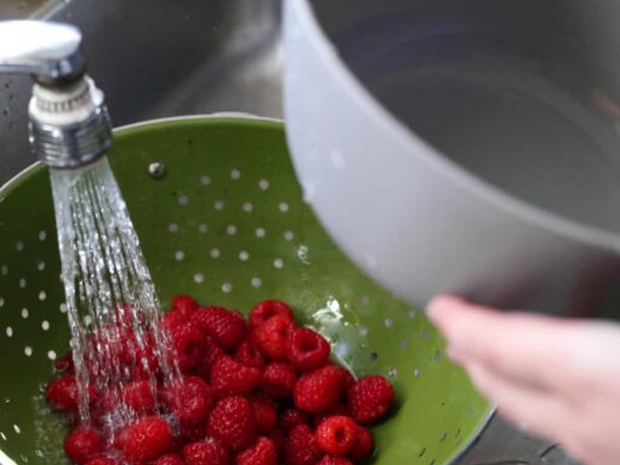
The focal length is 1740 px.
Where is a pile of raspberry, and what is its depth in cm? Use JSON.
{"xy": [233, 426], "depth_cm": 80.6}
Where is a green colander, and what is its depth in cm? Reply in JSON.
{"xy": [206, 257], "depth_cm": 88.9}
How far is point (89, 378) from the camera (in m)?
0.84
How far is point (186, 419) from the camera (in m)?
0.82
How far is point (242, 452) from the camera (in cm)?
81.0
